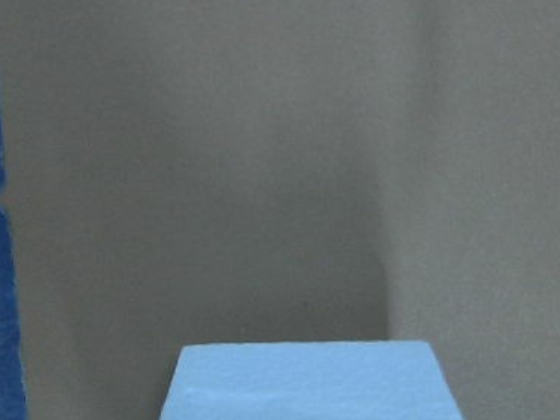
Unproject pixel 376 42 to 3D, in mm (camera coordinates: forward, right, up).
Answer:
(176, 25, 43)

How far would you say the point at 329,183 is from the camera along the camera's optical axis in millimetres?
183

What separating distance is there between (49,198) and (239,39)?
0.065 m

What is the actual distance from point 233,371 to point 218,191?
0.050 m

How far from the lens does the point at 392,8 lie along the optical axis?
0.175 metres

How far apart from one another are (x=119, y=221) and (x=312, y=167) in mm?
53

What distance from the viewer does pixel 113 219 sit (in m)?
0.183

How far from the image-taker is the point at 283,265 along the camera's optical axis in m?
0.187

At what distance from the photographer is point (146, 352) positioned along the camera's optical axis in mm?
190

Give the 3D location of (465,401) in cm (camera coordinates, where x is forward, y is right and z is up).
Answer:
(19.7, 5.1, -5.3)

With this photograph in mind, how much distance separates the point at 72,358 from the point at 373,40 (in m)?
0.117

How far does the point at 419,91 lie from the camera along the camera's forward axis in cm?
17.9

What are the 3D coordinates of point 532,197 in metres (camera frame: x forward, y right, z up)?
(0.186, 0.067, 0.003)

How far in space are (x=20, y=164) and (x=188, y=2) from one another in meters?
0.061

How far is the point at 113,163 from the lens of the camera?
0.180m

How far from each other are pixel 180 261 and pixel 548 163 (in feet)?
0.331

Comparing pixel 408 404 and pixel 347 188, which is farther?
pixel 347 188

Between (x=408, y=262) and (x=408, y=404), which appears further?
(x=408, y=262)

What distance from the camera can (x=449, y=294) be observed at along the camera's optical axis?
0.624ft

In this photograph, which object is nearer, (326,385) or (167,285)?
(326,385)

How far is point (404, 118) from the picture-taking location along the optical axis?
7.11 inches
